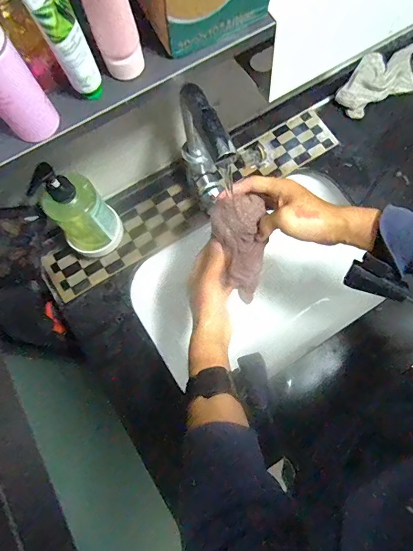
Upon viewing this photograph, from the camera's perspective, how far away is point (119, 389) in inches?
24.43

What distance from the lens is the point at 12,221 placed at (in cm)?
53.7

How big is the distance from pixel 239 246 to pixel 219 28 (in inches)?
9.99

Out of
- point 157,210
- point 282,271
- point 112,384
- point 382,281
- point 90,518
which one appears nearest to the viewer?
point 382,281

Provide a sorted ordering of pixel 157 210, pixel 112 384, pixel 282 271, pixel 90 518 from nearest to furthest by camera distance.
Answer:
pixel 90 518
pixel 112 384
pixel 157 210
pixel 282 271

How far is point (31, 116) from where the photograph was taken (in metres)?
0.307

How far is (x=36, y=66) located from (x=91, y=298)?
1.334 feet

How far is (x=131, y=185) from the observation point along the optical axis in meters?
0.634

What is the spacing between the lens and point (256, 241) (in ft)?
1.680

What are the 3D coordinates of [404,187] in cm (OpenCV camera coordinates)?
(37.2, -16.5, 68.0)

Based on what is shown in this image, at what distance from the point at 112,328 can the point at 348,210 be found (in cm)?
42.4

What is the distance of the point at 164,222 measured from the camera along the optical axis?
27.25 inches

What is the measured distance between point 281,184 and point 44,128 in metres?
0.273

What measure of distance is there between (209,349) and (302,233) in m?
0.190

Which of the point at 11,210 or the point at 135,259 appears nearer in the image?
the point at 11,210

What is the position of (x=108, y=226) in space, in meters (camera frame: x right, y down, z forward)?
(-0.144, -0.073, 0.571)

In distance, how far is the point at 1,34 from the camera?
253 mm

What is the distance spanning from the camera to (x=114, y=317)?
0.653 meters

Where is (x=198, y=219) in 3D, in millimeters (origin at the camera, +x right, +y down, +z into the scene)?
(-12, -100, 686)

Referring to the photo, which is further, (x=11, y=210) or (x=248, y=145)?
(x=248, y=145)

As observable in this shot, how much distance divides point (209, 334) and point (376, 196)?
43.4cm

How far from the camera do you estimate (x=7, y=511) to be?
23.0cm

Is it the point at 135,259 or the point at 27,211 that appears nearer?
the point at 27,211
